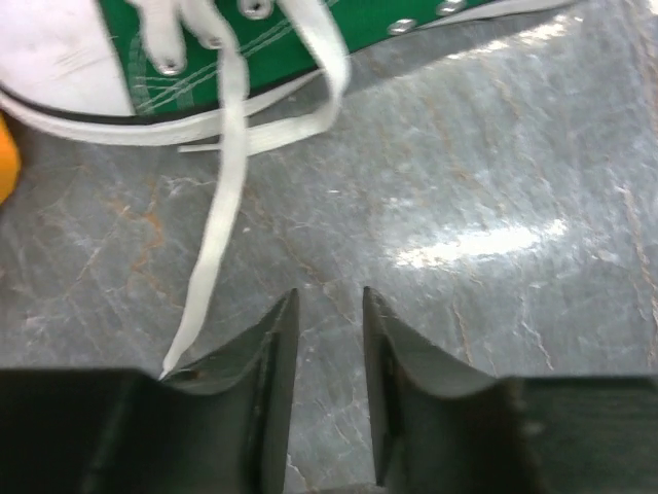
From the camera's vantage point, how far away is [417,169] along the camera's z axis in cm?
18.5

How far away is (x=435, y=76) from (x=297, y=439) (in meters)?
0.19

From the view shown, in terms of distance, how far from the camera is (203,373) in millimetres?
75

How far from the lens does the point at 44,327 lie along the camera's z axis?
201 mm

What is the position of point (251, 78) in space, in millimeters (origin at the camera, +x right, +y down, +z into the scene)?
(-30, -61, 145)

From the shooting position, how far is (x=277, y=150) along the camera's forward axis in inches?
7.26

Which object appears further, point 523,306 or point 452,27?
point 523,306

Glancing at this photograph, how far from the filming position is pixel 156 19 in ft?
0.42

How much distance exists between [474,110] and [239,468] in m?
0.17

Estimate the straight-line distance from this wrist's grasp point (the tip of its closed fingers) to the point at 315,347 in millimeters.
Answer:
60

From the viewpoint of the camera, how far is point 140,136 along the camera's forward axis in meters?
0.16

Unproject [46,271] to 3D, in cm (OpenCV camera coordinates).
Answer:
(-14.2, 1.1, 19.6)

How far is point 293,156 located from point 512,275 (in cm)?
11.8

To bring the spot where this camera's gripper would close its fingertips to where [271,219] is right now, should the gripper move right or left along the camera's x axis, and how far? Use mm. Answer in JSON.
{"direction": "left", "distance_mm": 28}

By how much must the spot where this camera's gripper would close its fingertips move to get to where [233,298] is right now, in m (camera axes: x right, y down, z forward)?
(-0.048, 0.006, 0.048)

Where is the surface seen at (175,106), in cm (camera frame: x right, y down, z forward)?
(-5.9, -5.3, 14.9)

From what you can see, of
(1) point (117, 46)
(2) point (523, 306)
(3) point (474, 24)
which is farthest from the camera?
(2) point (523, 306)

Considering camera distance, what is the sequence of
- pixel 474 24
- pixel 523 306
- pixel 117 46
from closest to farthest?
pixel 117 46 < pixel 474 24 < pixel 523 306

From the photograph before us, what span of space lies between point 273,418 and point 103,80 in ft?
0.43

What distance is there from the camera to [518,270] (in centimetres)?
19.2

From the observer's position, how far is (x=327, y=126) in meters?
0.18

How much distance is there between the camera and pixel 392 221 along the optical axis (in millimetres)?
189

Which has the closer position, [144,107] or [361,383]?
[144,107]

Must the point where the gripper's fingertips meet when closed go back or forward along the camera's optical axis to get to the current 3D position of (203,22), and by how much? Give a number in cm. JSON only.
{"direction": "back", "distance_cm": 2.0}

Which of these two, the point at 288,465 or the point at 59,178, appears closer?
the point at 59,178

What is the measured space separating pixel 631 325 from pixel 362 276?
13.6cm
